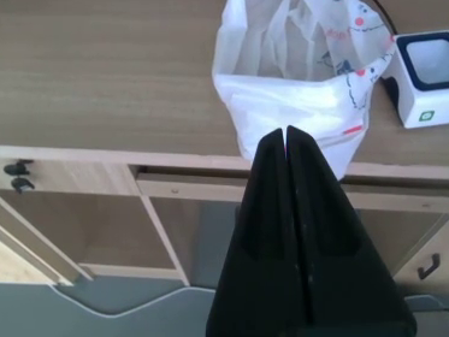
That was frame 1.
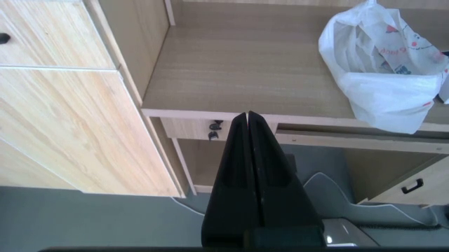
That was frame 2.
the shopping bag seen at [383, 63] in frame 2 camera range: 0.51 meters
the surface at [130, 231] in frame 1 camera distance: 0.94 meters
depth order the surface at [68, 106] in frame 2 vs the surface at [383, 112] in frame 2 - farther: The surface at [68, 106] in frame 2
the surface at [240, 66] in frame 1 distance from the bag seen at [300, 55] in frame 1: 0.08 meters
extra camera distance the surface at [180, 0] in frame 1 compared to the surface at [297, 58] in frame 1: 0.08 meters
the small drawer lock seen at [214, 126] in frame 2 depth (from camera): 0.48 meters
